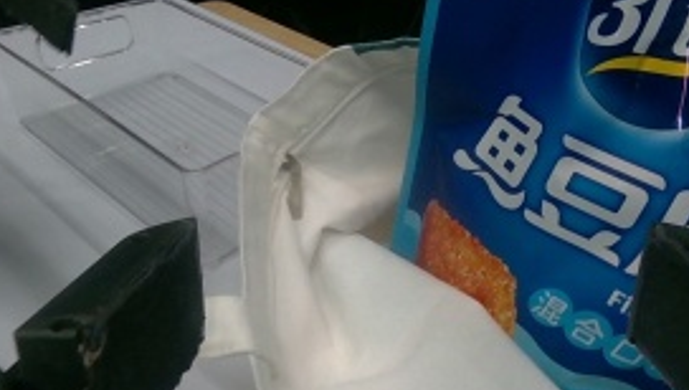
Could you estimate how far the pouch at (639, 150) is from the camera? Its depth is about 187 mm.
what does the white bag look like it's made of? cloth, maybe canvas
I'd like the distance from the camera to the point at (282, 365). Its depth is about 224 mm.
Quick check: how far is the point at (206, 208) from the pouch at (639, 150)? Best guess: 233 mm.
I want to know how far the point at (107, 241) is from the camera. 372 mm, roughly.
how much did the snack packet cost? i can't tell the price from this photo.
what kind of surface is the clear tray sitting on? it's on a smooth, pale white or grey surface.
